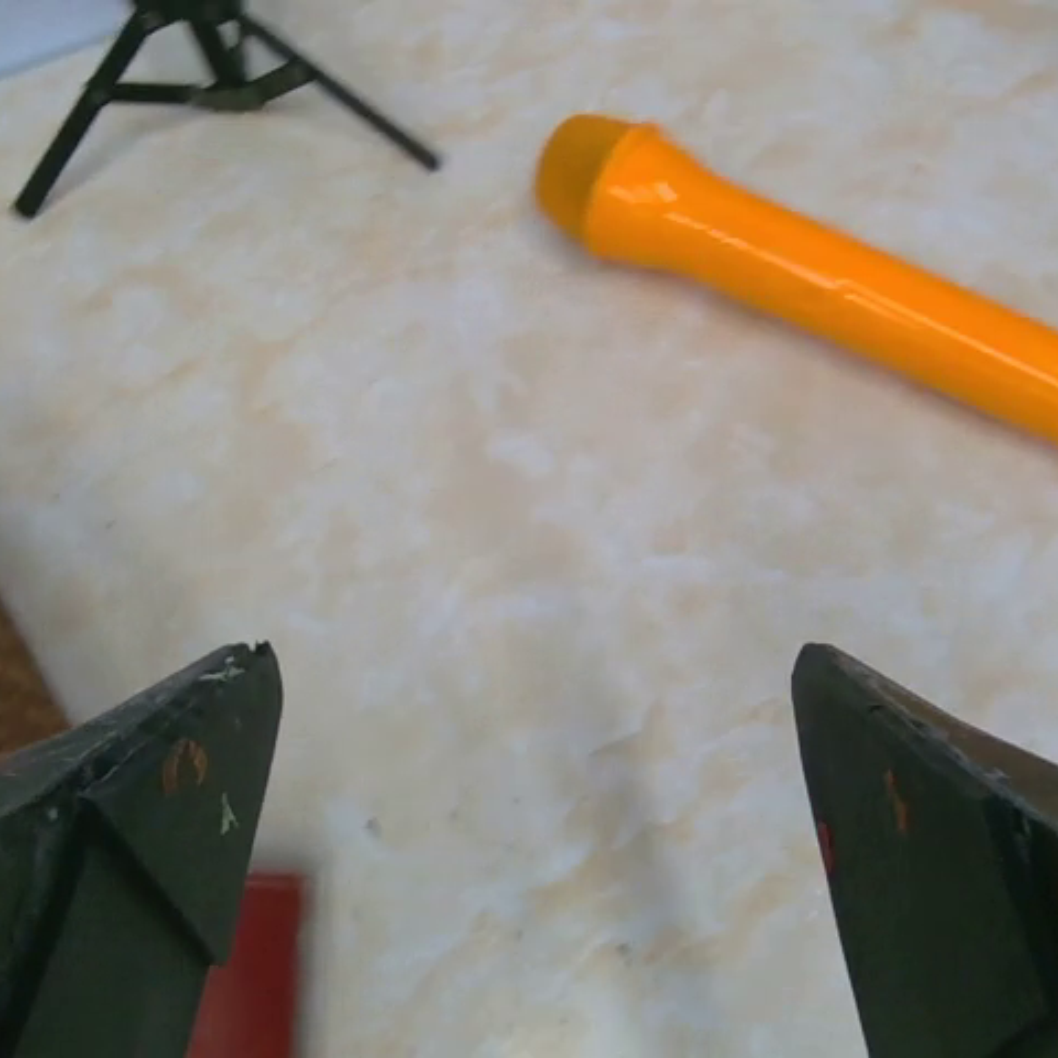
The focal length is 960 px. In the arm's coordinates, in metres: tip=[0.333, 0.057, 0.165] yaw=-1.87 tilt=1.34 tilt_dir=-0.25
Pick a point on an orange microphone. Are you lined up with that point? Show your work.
Orange microphone: pixel (627, 192)
Where the gripper would land if lowered straight down: (620, 829)
Offset right in the image: about 0.013 m
Offset up in the image: about 0.199 m
Image right, in the arm's axes = (cos(yaw), sin(yaw)) = (cos(-1.87), sin(-1.87)) = (-0.295, -0.956)
Image up, in the arm's axes = (-sin(yaw), cos(yaw)) = (0.956, -0.295)
Move = offset right * image right + offset up * image up = 0.013 * (-0.295, -0.956) + 0.199 * (0.956, -0.295) = (0.186, -0.071) m
New position = tip + move = (0.333, 0.057) + (0.186, -0.071) = (0.519, -0.014) m
Length of the move = sqrt(0.186^2 + (-0.071)^2) = 0.199 m
Lined up (within 0.02 m)? 0.199 >= 0.02, so no
